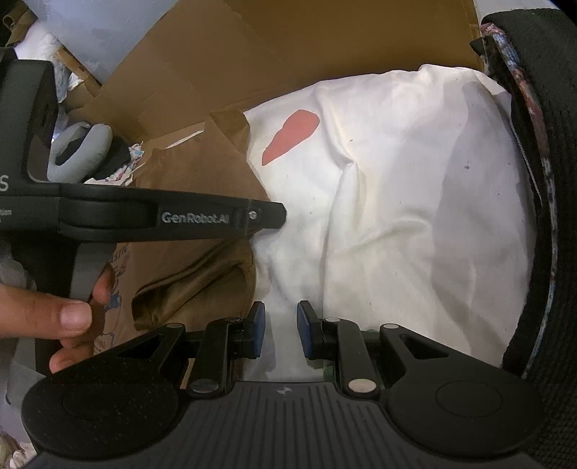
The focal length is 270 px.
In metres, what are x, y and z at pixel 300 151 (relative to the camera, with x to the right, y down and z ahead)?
(0.016, -0.087, 0.240)

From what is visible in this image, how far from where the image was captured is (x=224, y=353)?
0.071 m

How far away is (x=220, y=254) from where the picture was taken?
0.202m

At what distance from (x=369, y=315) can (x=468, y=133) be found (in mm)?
156

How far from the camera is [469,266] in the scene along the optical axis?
0.124 meters

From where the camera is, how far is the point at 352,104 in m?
0.230

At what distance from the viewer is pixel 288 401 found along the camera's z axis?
2.04 inches

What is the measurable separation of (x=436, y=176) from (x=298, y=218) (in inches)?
4.26

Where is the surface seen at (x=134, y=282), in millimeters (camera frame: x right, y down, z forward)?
(-161, 42, 257)

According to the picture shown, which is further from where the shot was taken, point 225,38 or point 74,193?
point 225,38

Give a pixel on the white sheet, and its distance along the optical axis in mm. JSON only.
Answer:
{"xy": [396, 202], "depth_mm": 167}

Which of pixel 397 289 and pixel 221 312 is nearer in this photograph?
pixel 397 289

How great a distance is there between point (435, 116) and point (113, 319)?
388 millimetres

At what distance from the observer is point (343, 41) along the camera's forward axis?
0.225 meters

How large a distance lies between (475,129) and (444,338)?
0.156 meters

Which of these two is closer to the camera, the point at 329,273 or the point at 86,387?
the point at 86,387

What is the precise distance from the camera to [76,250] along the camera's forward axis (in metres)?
0.101

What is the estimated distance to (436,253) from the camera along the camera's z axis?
0.455 ft
